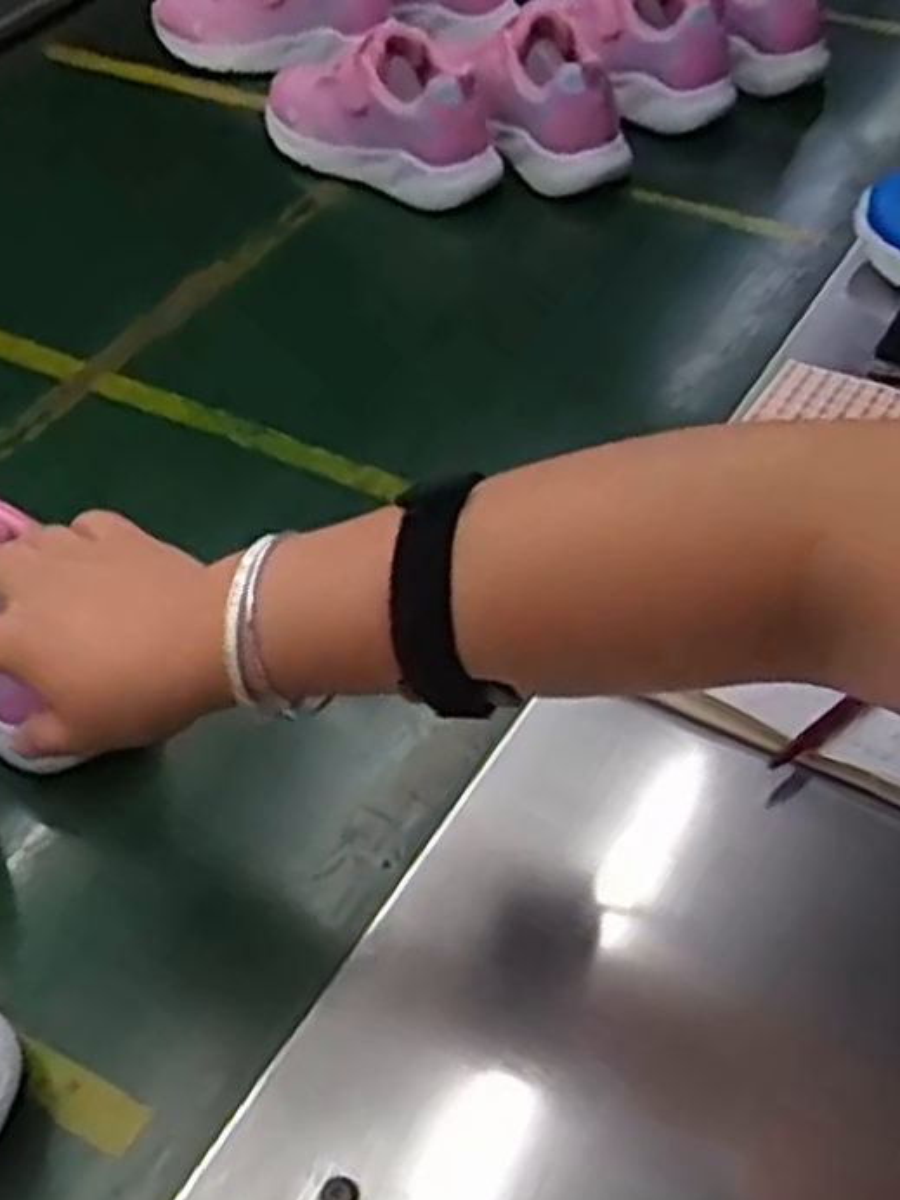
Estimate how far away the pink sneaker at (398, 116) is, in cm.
89.5
